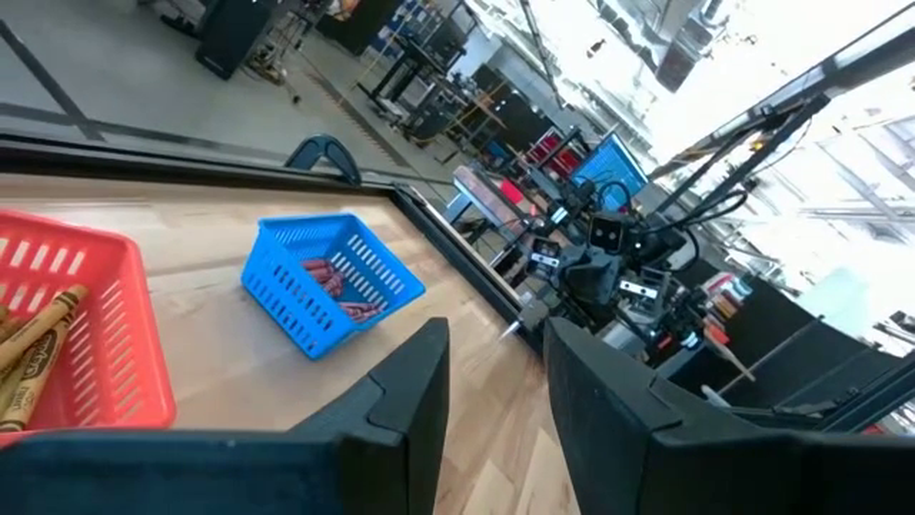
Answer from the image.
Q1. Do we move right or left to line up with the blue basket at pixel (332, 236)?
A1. Left

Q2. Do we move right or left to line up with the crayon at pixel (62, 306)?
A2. Left

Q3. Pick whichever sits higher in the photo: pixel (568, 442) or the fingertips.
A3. The fingertips

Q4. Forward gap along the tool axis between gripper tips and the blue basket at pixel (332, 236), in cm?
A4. 35.6 cm

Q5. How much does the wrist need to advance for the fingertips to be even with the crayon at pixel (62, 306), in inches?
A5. 4.0 in

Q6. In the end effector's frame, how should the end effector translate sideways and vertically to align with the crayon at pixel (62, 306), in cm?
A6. Left by 20.2 cm, then down by 4.0 cm

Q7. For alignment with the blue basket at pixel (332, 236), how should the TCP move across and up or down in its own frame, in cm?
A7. Left by 14.2 cm, then down by 8.2 cm

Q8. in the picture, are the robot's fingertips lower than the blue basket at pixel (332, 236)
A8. Yes

